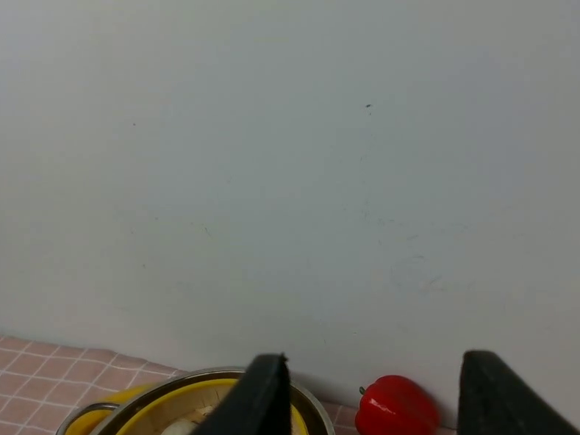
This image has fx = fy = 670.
range to the pot @ 317,413: 72.9 cm.
proximity winner pixel 198,208 vs pixel 387,196: Pixel 387,196.
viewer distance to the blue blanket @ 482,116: Not in view.
